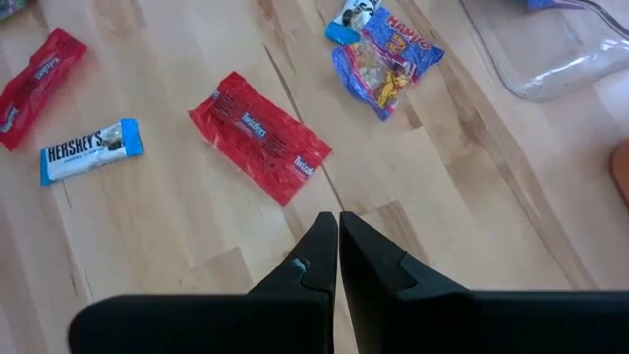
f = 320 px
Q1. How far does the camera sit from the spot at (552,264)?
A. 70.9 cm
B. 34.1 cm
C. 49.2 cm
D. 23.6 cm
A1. D

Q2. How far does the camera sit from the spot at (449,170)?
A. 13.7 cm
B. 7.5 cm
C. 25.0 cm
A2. C

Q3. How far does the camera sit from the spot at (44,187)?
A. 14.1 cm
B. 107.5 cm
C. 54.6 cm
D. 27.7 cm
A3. D

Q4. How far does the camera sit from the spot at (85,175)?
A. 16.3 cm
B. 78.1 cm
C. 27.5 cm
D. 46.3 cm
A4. C

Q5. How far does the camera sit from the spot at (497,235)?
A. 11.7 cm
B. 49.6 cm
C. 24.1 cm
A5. C

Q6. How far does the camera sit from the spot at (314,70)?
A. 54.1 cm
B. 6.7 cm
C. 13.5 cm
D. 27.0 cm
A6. D

